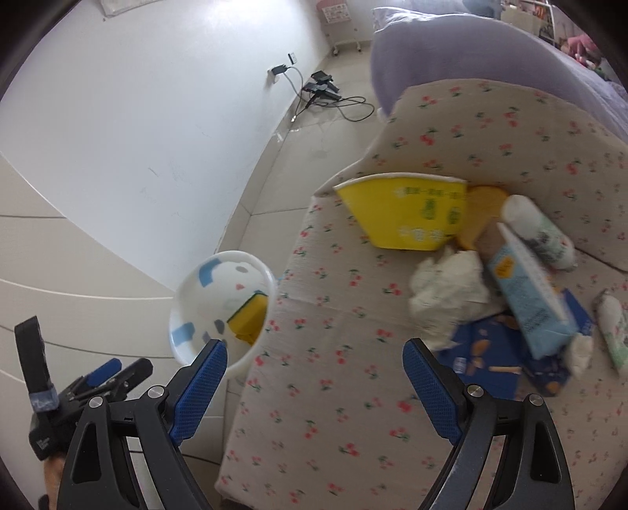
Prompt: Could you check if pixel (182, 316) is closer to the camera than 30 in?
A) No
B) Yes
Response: B

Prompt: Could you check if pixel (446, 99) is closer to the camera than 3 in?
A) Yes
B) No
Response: B

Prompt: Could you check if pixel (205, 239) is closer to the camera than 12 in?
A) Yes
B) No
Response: B

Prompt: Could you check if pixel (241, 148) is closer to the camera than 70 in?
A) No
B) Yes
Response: B

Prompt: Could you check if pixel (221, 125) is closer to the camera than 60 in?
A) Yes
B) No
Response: A

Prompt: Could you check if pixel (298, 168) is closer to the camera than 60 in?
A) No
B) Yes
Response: B

